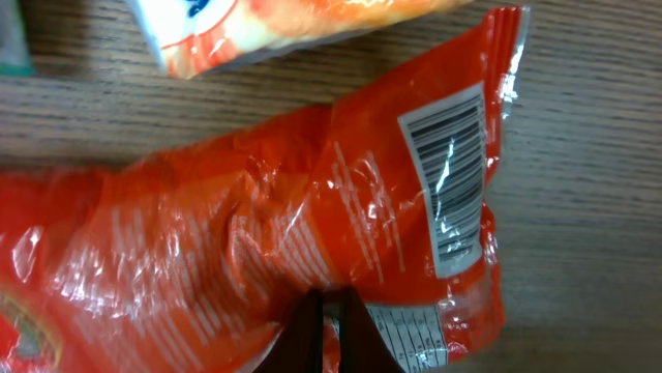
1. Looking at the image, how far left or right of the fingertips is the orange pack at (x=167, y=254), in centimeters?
4.2 cm left.
